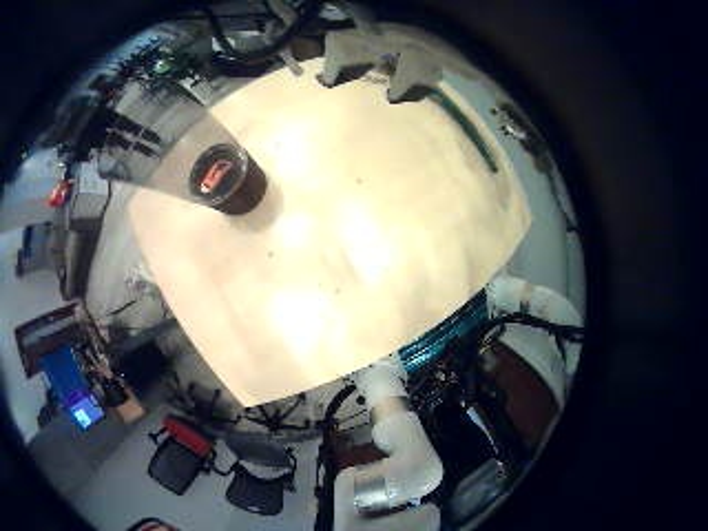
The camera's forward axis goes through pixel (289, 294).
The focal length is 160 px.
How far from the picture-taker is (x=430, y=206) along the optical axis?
0.234 m

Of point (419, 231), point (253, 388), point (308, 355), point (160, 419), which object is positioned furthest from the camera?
point (160, 419)

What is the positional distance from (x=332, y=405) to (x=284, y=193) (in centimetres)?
57.6

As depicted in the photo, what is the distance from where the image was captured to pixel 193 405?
160.9cm

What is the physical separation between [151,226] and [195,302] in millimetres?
260

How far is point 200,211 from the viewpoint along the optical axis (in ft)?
1.059

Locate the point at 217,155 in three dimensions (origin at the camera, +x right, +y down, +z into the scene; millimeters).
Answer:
(-84, -165, 149)

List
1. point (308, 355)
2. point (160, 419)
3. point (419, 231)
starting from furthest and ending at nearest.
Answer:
point (160, 419), point (308, 355), point (419, 231)

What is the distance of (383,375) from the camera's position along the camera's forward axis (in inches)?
13.07

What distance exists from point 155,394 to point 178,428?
0.812 m

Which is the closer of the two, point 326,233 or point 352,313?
point 326,233

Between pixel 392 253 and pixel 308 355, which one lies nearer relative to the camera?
pixel 392 253

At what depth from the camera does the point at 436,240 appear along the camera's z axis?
0.809 ft

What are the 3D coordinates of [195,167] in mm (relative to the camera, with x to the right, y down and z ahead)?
(-100, -137, 134)

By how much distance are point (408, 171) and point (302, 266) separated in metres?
0.294

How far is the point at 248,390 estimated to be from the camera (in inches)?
16.15

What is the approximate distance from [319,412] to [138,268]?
193.3cm

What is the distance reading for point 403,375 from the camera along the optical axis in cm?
35.6

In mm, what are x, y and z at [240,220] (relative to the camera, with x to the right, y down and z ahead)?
(-99, -151, 312)

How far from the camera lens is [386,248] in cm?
27.4

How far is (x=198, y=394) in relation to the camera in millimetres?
1592

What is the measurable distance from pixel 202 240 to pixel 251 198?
15.7 centimetres

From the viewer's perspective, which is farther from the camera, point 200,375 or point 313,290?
point 200,375
